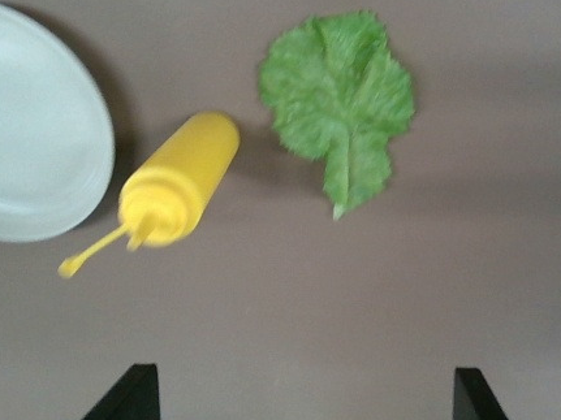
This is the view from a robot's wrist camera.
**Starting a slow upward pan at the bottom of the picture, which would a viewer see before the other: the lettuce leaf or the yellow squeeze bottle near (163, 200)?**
the yellow squeeze bottle

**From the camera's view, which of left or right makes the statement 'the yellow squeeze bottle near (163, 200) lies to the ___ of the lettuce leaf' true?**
left

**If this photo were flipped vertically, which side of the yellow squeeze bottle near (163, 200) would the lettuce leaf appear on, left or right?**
right

